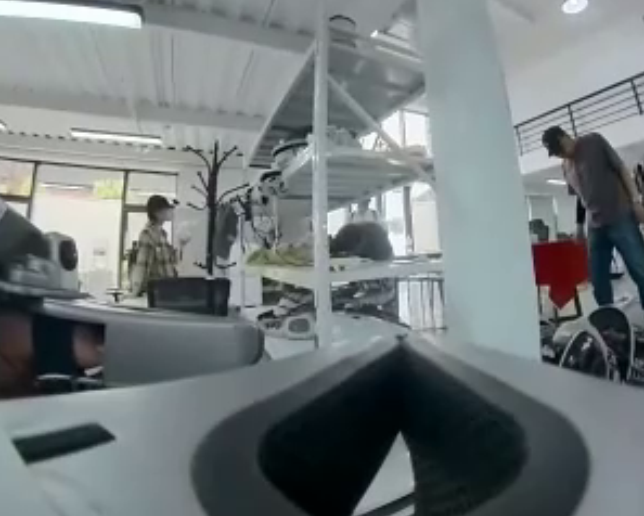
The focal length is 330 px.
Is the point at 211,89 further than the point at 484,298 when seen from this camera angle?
Yes

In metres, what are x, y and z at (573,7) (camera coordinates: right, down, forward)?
(3.828, -3.796, 3.081)

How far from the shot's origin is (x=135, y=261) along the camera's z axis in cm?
249.0

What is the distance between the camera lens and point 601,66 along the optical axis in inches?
140.57

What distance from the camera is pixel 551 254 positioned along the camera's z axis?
6.470 ft

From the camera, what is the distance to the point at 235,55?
96.38 inches

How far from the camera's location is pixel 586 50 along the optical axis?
3.744 meters

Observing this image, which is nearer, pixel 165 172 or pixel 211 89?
pixel 211 89

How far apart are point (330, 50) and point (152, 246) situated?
2.117 metres

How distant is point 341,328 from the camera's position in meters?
1.095

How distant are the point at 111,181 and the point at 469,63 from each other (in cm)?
564.8

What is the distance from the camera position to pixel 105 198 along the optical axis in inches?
196.78

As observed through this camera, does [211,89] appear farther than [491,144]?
Yes

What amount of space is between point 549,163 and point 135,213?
7.430m

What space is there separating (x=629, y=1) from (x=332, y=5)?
5567mm

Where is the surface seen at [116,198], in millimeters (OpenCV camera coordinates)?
(-3318, -777, 5052)

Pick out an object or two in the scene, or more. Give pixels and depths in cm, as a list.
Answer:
- white pillar (473, 178): 92.4 cm

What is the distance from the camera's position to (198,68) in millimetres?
2658
